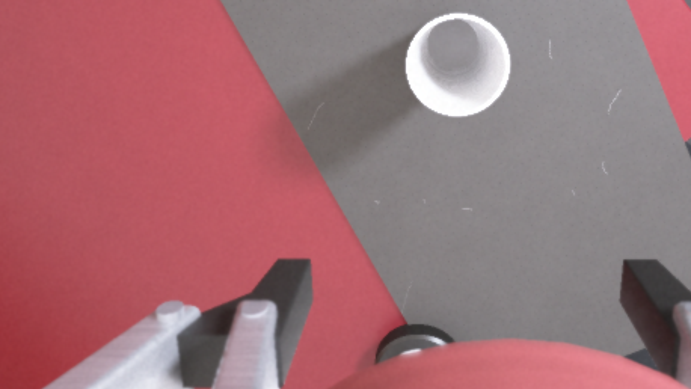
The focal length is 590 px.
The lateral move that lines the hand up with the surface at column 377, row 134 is 0.055m to the left.
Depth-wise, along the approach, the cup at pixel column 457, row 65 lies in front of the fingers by 0.400m.
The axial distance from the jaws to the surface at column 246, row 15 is 0.404m.
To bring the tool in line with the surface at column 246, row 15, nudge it left.
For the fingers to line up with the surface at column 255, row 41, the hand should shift 0.163m to the left.
